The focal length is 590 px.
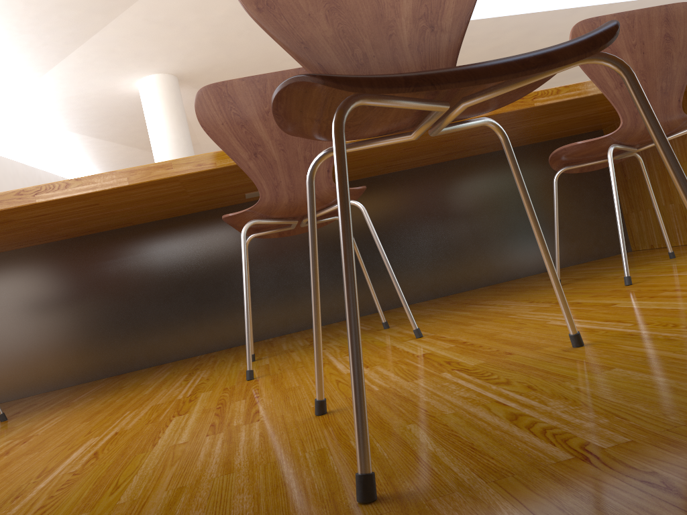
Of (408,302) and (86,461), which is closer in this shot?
(86,461)

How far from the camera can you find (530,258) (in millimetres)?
2561

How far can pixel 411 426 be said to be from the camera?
2.27 feet

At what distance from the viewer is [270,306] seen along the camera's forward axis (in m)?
2.39

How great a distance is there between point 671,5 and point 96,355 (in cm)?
221

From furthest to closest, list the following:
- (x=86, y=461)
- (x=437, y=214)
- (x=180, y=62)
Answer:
1. (x=180, y=62)
2. (x=437, y=214)
3. (x=86, y=461)

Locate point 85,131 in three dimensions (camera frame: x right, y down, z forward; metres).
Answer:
(-3.22, -1.57, 7.44)

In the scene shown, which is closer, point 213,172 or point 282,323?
point 213,172

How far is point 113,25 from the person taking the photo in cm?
522

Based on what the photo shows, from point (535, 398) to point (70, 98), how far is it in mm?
6754

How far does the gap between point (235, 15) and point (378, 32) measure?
16.9ft

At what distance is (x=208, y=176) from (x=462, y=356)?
101cm

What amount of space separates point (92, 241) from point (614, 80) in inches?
74.3

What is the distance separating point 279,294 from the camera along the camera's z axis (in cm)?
240

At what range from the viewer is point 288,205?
4.74ft

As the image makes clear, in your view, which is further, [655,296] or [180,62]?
[180,62]

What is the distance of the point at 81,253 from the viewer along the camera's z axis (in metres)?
2.30

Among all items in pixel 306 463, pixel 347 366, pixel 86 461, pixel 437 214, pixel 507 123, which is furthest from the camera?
pixel 437 214

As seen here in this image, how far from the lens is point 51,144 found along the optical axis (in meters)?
7.68

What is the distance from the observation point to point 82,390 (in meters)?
2.01

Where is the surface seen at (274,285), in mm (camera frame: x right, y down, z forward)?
(-280, 112, 2399)

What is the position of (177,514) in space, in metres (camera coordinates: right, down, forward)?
(-0.16, 0.25, 0.57)

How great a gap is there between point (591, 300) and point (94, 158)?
28.2 feet
